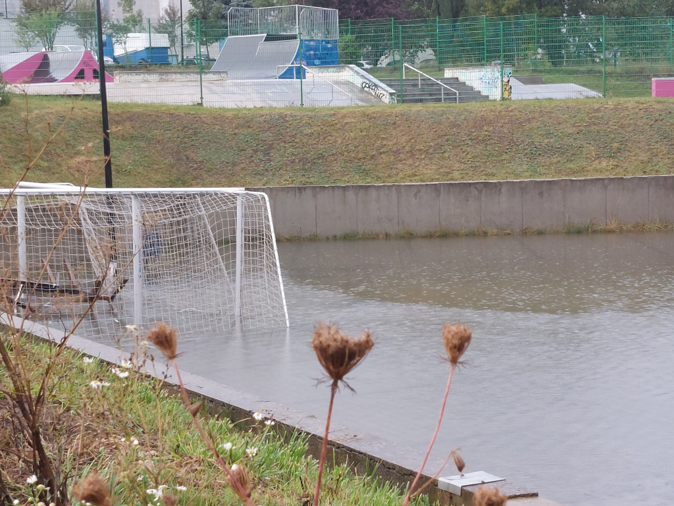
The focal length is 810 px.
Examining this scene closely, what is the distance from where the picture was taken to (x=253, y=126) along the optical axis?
2345cm

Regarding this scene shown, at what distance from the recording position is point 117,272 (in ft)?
39.1

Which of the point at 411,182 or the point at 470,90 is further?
the point at 470,90

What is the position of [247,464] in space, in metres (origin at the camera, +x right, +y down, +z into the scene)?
(-0.45, 1.07, 4.10)

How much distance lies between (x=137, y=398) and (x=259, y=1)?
51.9 metres

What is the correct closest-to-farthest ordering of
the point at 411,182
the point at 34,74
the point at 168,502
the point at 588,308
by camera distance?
the point at 168,502 → the point at 588,308 → the point at 411,182 → the point at 34,74

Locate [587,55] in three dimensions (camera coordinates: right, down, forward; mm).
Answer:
(8495, -6686, 27531)

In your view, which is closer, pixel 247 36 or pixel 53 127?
pixel 53 127

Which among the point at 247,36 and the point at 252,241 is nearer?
the point at 252,241

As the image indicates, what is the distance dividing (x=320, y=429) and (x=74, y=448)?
1.42m

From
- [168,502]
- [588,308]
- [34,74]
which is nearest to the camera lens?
[168,502]

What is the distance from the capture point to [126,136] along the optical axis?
22500 mm

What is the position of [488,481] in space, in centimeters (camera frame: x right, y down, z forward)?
(72, 109, 387)

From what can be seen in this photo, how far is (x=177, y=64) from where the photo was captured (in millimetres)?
30172

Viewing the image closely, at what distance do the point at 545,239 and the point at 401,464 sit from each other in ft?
48.7

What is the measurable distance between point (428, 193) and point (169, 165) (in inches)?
286

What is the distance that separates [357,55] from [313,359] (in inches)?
882

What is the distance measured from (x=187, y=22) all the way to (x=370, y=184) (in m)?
15.2

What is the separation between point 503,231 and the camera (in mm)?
19250

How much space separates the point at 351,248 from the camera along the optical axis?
58.5 feet

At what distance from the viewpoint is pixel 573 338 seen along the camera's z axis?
9.30 meters

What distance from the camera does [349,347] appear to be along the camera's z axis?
1941 mm

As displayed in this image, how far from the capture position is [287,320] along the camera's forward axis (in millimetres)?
10289
